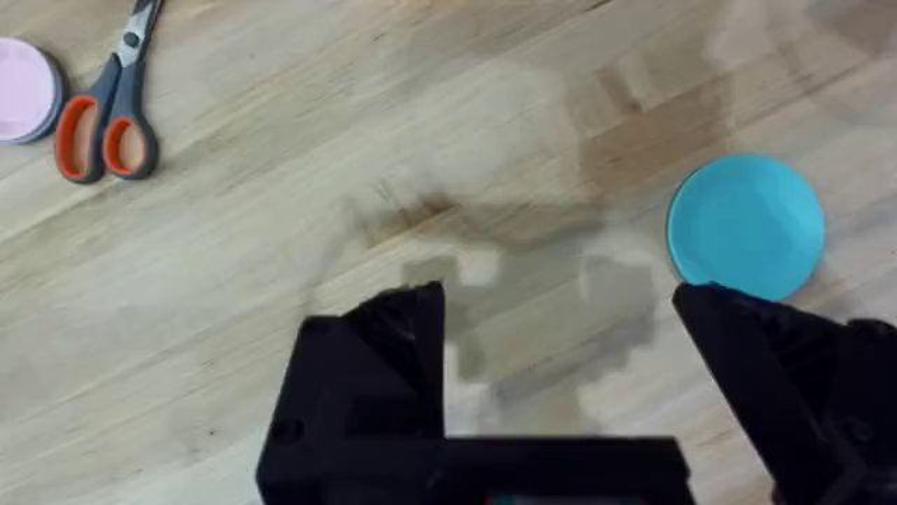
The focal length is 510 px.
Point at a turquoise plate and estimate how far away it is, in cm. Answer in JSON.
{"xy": [746, 226], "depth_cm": 38.6}
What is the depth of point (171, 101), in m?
0.409
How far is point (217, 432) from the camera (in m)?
0.406
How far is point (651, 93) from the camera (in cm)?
39.4
